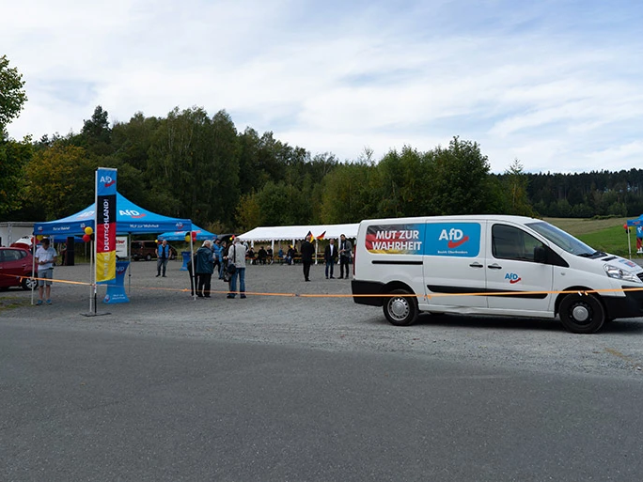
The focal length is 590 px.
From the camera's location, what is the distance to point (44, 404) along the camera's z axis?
213 inches

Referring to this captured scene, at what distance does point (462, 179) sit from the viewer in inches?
2093

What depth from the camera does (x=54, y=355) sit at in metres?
7.87

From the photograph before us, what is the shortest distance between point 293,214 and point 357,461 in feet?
218

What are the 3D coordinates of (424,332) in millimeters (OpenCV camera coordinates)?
(1805, 1600, 10453)

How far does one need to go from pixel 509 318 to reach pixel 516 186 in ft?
151

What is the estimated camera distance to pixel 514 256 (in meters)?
10.3

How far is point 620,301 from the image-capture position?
372 inches

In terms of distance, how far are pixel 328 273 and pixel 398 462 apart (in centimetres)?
2373

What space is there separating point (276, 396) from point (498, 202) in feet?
164

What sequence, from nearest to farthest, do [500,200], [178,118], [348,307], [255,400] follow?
1. [255,400]
2. [348,307]
3. [500,200]
4. [178,118]

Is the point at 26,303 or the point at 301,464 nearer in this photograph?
the point at 301,464

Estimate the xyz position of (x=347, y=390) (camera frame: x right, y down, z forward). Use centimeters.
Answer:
(26, 150, 596)

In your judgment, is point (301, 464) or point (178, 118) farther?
point (178, 118)

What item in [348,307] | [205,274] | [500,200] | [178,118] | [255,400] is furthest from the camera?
[178,118]

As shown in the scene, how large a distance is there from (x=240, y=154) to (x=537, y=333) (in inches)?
2737

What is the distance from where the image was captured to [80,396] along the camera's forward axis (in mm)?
5731

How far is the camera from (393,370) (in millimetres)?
6924

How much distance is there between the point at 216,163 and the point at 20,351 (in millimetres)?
60570

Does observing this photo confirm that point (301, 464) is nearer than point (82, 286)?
Yes

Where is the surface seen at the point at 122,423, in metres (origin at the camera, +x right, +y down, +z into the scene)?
(-1.64, 1.51, 4.86)

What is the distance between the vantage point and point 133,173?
2462 inches

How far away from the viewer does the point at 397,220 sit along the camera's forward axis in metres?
11.5
